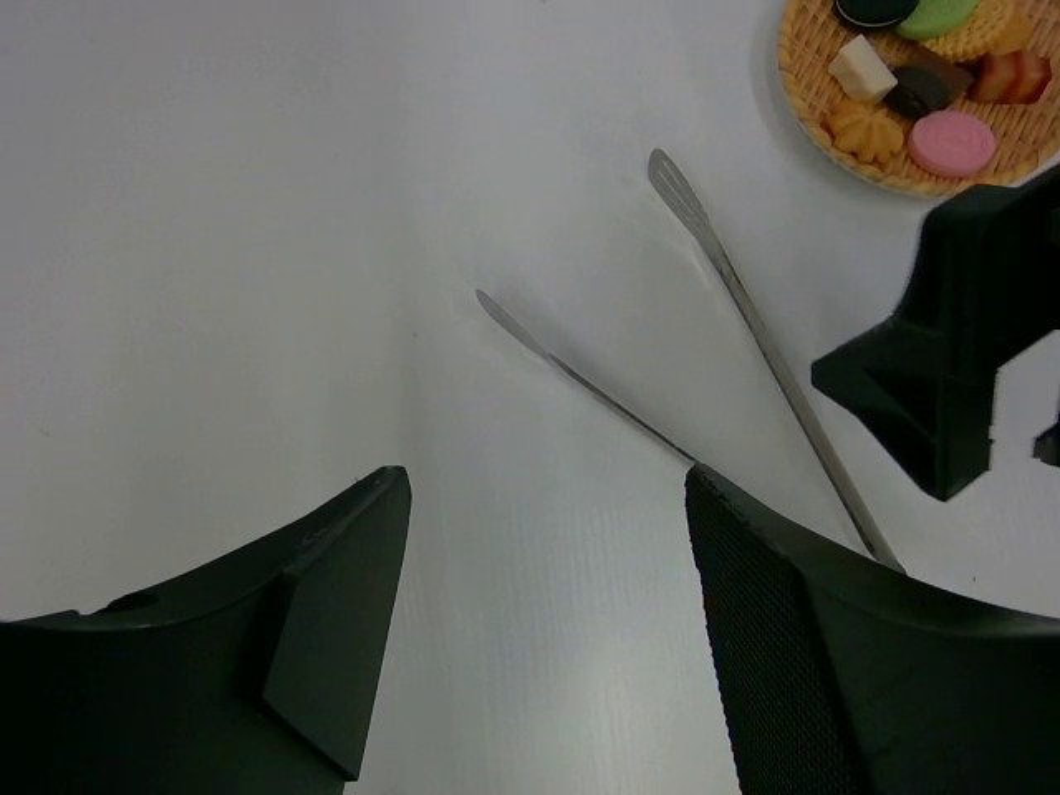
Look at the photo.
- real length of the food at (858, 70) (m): 0.035
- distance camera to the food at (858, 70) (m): 0.358
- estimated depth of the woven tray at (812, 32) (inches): 15.0
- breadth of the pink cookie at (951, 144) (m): 0.043
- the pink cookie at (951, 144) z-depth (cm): 35.9
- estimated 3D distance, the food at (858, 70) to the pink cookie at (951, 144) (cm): 6.7
